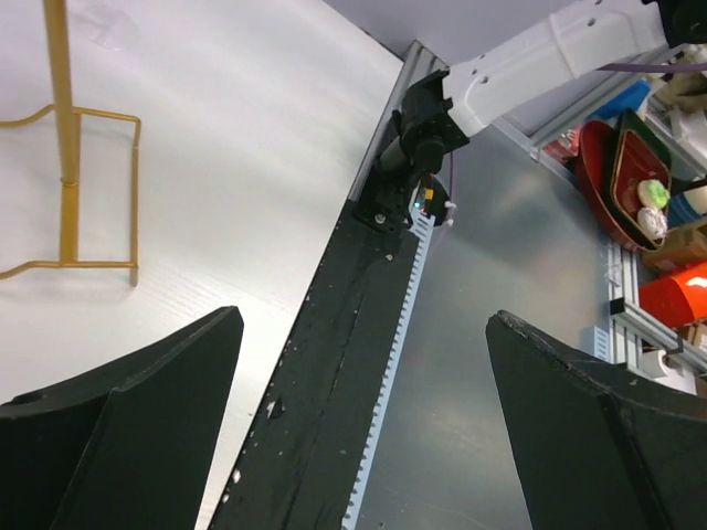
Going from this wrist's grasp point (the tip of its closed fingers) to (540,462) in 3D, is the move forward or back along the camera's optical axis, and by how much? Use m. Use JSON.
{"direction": "back", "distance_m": 0.045}

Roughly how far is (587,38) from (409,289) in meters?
0.315

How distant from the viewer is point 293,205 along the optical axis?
0.505 metres

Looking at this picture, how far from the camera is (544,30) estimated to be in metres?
0.397

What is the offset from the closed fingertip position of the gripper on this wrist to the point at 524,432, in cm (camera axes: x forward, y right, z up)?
(-3.4, 4.3, -2.5)

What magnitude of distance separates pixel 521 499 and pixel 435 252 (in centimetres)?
31.9

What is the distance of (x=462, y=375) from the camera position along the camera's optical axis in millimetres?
531

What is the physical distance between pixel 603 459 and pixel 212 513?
0.364m

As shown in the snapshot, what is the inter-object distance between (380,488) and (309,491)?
0.251 ft

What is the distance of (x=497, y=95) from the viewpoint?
435mm

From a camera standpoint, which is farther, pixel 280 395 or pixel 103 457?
pixel 280 395

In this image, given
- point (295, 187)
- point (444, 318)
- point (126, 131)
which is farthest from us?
point (444, 318)

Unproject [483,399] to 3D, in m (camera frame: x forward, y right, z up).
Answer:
(0.534, 0.154, -0.166)

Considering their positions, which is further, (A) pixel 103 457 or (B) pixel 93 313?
(B) pixel 93 313

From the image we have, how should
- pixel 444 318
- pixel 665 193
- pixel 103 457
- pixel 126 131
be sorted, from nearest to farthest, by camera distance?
pixel 103 457
pixel 126 131
pixel 444 318
pixel 665 193

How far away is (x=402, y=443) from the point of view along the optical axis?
0.458m

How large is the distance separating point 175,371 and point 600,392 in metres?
0.090

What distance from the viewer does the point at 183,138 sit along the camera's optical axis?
1.529ft

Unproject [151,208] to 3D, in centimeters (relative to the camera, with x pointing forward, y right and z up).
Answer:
(42.1, -20.3, 5.6)

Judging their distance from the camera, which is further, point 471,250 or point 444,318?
point 471,250

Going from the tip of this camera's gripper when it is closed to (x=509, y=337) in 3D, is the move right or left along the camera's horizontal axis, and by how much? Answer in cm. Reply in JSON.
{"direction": "right", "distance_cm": 4.3}

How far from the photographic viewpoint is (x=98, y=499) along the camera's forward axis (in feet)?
0.239

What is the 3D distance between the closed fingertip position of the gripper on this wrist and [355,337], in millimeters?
333

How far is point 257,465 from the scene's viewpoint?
0.382 meters

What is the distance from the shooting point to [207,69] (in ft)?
1.687

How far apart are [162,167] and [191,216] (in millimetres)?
61

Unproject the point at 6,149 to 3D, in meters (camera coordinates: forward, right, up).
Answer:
(0.375, -0.310, 0.102)
